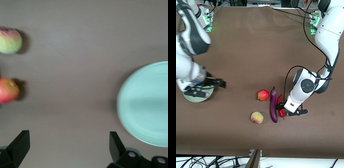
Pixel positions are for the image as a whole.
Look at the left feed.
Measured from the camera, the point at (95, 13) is 35.0 centimeters away.
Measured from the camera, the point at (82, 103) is 41.0 centimeters away.
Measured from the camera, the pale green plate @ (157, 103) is 36.0 centimeters away.
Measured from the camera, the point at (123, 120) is 37.6 centimeters away.
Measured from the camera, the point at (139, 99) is 36.7 centimeters away.
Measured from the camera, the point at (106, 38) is 35.7 centimeters away.
